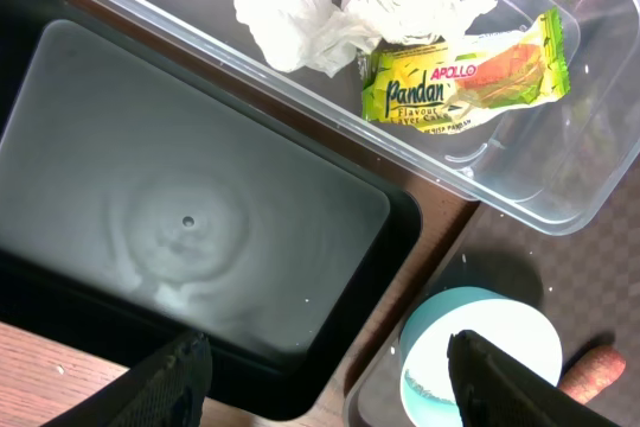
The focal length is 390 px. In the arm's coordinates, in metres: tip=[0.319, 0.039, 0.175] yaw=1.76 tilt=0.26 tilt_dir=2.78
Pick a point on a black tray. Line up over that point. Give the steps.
Black tray: pixel (1, 288)
Spot straight below the gripper: (290, 200)
Offset right in the image ~ -0.192 m
Offset up in the image ~ -0.054 m
Image right, in the arm's axes = (cos(yaw), sin(yaw)) = (cos(1.76), sin(1.76)) = (-0.188, 0.982)
Image up, in the arm's axes = (-sin(yaw), cos(yaw)) = (-0.982, -0.188)
Move = offset right * image right + offset up * image up = -0.192 * (-0.188, 0.982) + (-0.054) * (-0.982, -0.188) = (0.089, -0.178) m
New position = tip + move = (0.319, 0.039) + (0.089, -0.178) = (0.408, -0.139) m
Length of the move = sqrt(0.089**2 + (-0.178)**2) = 0.199 m
Lined up already (within 0.02 m)? 0.199 >= 0.02, so no
